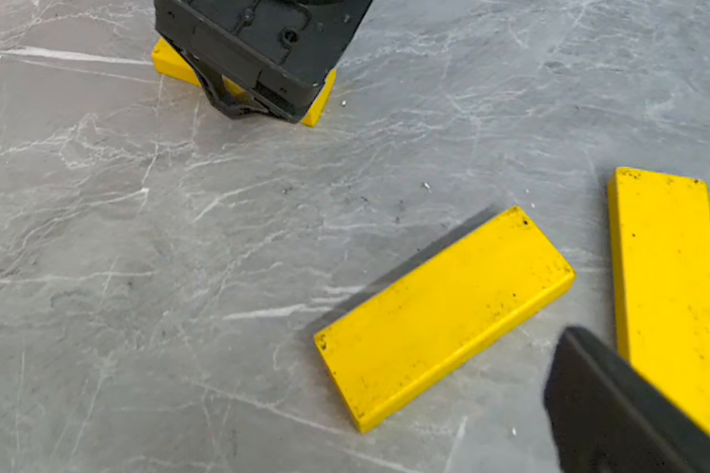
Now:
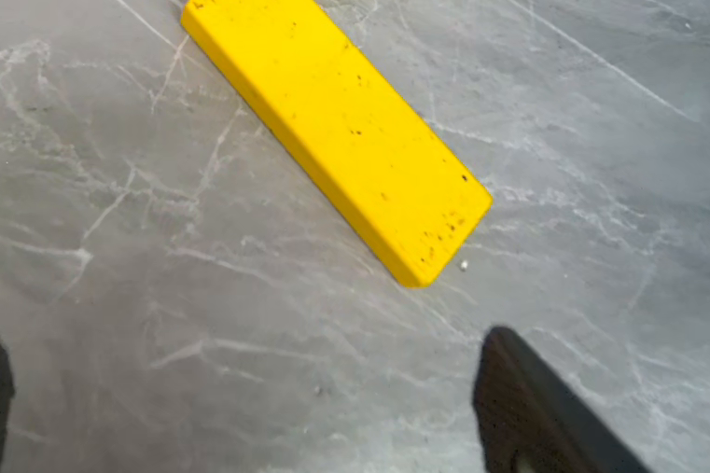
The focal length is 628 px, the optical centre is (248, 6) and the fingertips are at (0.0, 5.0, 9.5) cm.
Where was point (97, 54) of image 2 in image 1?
[120, 105]
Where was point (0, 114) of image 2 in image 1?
[82, 152]
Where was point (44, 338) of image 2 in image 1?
[139, 232]
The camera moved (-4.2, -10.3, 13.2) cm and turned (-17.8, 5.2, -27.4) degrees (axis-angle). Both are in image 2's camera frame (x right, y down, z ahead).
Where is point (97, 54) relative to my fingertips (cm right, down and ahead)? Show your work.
Match in image 1: (120, 105)
Lens distortion: small
Corrected for the turn = (120, 105) rotated by (17.8, -5.2, 27.4) degrees = (73, -172)
Shift in y = -172 − 54 = -226 px
Pixels from centre = -172 − 6 = -178 px
Depth = (focal length × move down − pixels from centre × move ahead) ÷ shift = (628 × (-10.3) − (-178) × 13.2) ÷ (-226) = (-6468.4 − (-2349.6)) ÷ (-226) = -4118.8 ÷ (-226) = 18.2 cm
Right of the camera = (x − centre x) × depth ÷ focal length = (97 − 248) × 18.2 ÷ 628 = -4.4 cm
Down from the camera = (y − centre y) × depth ÷ focal length = (54 − 6) × 18.2 ÷ 628 = 1.4 cm
Offset = (right, down, depth) − fingertips = (-4.4, 1.4, 18.2) − (0.0, 5.0, 9.5) = (-4.4, -3.6, 8.7) cm
Between the fingers? no
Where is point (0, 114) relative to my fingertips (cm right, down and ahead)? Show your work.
Match in image 1: (82, 152)
Lens distortion: small
Corrected for the turn = (82, 152) rotated by (17.8, -5.2, 27.4) degrees = (18, -146)
Shift in y = -146 − 114 = -260 px
Pixels from centre = -146 − 6 = -152 px
Depth = (focal length × move down − pixels from centre × move ahead) ÷ shift = (628 × (-10.3) − (-152) × 13.2) ÷ (-260) = (-6468.4 − (-2006.4)) ÷ (-260) = -4462 ÷ (-260) = 17.2 cm
Right of the camera ≈ -6.8 cm
Down from the camera ≈ 2.8 cm
Offset = (right, down, depth) − fingertips = (-6.8, 2.8, 17.2) − (0.0, 5.0, 9.5) = (-6.8, -2.2, 7.7) cm
Between the fingers? no
